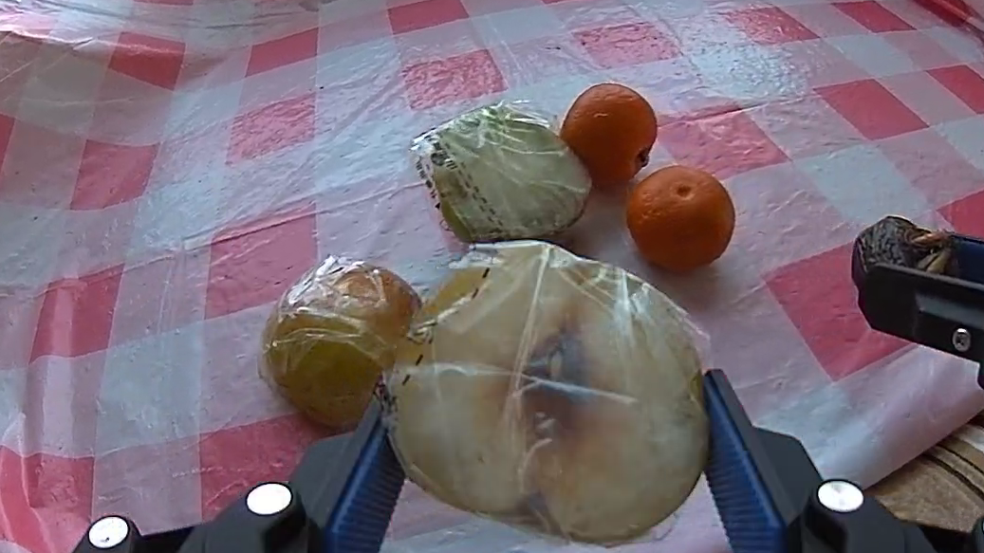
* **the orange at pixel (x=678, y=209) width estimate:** 4 centimeters.
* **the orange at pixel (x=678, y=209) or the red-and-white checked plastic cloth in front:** The orange.
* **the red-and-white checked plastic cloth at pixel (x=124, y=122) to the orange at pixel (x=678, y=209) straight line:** 36 centimeters.
